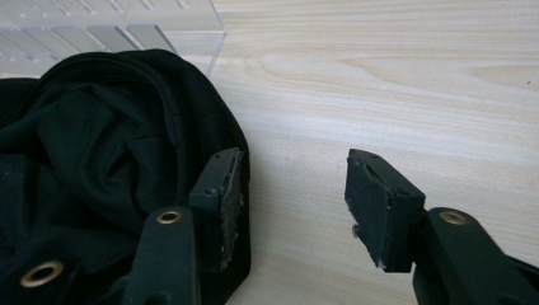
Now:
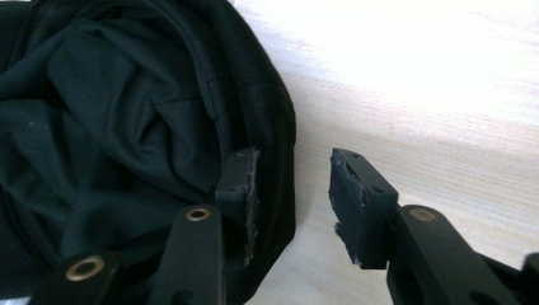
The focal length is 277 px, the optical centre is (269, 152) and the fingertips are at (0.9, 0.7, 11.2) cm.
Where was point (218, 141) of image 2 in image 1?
[176, 164]
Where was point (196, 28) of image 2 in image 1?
[168, 83]
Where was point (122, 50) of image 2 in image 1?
[106, 101]
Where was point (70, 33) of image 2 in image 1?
[66, 93]
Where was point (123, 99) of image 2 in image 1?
[99, 142]
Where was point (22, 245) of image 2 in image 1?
out of view
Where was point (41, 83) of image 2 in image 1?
[29, 142]
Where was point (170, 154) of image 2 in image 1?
[134, 187]
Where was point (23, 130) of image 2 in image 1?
out of view
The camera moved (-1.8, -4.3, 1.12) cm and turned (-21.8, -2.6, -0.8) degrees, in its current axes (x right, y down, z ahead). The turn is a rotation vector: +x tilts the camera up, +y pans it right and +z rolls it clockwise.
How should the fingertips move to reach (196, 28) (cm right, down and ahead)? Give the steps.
In image 1: (168, 83)
Lens distortion: small
With the camera's turn undone = (168, 83) rotated by (21.8, 2.6, 0.8) degrees = (166, -47)
Disparity in y = -47 - 28 = -75 px
Pixels from centre = -47 - 152 = -199 px
Depth = (focal length · move down - pixels from centre · move ahead) / disparity = (277 · (-4.3) - (-199) · 1.12) / (-75) = (-1191.1 - (-222.88)) / (-75) = -968.22 / (-75) = 12.9 cm
Right of the camera = (x - centre x) · depth / focal length = (196 - 269) · 12.9 / 277 = -3.4 cm
Down from the camera = (y - centre y) · depth / focal length = (28 - 152) · 12.9 / 277 = -5.8 cm
From the fingertips = (right, down, depth) - fingertips = (-3.4, -5.8, 12.9) - (0.9, 0.7, 11.2) = (-4.3, -6.5, 1.7) cm
Between the fingers? no
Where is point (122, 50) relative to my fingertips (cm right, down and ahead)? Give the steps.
In image 1: (106, 101)
Lens distortion: small
With the camera's turn undone = (106, 101) rotated by (21.8, 2.6, 0.8) degrees = (100, -22)
Disparity in y = -22 - 50 = -72 px
Pixels from centre = -22 - 152 = -174 px
Depth = (focal length · move down - pixels from centre · move ahead) / disparity = (277 · (-4.3) - (-174) · 1.12) / (-72) = (-1191.1 - (-194.88)) / (-72) = -996.22 / (-72) = 13.8 cm
Right of the camera = (x - centre x) · depth / focal length = (122 - 269) · 13.8 / 277 = -7.3 cm
Down from the camera = (y - centre y) · depth / focal length = (50 - 152) · 13.8 / 277 = -5.1 cm
From the fingertips = (right, down, depth) - fingertips = (-7.3, -5.1, 13.8) - (0.9, 0.7, 11.2) = (-8.2, -5.8, 2.6) cm
Between the fingers? no
